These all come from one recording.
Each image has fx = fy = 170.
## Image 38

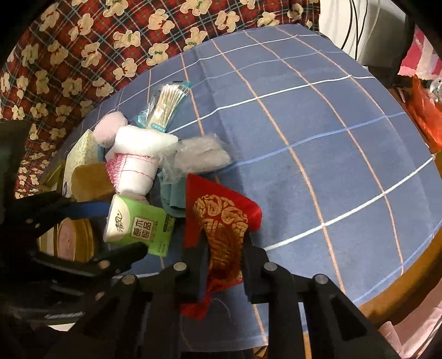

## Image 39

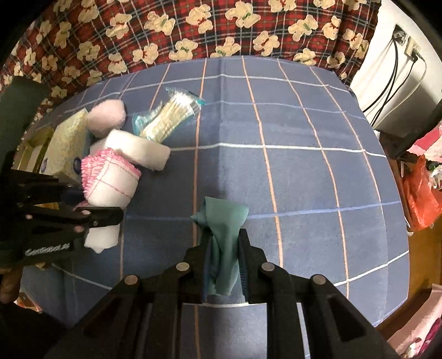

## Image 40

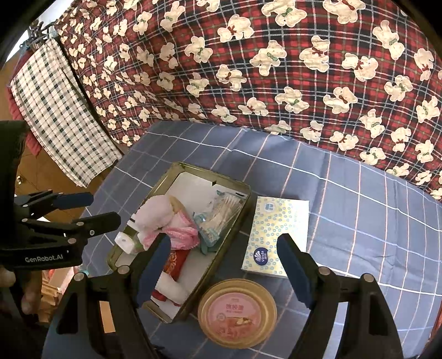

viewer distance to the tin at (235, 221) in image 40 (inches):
10.7
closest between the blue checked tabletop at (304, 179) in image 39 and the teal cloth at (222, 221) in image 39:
teal cloth
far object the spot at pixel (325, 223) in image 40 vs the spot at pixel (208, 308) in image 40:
spot at pixel (325, 223) in image 40
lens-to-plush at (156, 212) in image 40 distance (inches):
9.8
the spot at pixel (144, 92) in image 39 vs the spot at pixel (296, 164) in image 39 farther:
spot at pixel (144, 92) in image 39
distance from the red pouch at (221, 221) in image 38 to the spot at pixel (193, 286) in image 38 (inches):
1.8
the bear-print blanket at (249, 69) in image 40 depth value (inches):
11.2
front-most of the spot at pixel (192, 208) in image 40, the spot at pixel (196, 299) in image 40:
spot at pixel (196, 299) in image 40
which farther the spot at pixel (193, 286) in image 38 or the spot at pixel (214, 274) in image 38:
spot at pixel (214, 274) in image 38
